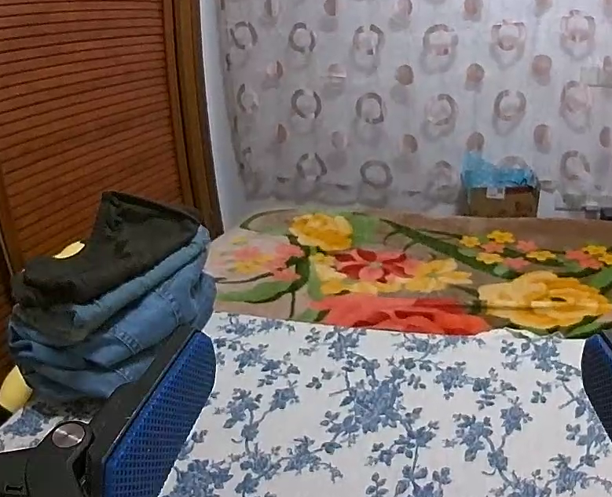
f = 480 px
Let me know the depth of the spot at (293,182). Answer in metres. About 2.55 metres
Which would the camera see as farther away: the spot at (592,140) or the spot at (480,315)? The spot at (592,140)
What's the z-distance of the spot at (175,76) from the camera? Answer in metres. About 1.45 metres
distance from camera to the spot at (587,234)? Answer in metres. About 1.38 metres
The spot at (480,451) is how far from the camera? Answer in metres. About 0.40 metres
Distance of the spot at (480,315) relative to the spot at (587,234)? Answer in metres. About 0.61 metres
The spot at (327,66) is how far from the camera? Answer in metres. About 2.24 metres
